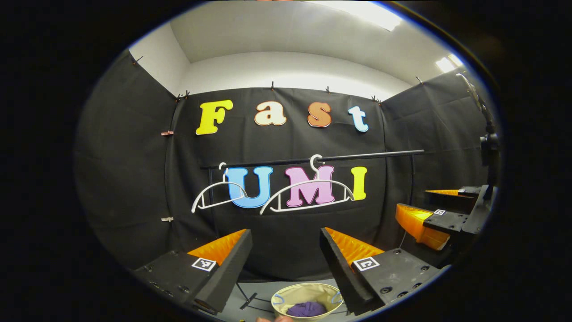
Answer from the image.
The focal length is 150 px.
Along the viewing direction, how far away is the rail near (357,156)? 0.421 meters
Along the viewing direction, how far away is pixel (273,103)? 1.028 meters
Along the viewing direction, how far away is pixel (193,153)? 0.882 meters
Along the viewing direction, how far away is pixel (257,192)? 0.889 meters
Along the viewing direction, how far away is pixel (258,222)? 0.833 meters
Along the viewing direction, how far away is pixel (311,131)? 1.016 meters
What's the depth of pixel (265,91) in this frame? 1.046 meters
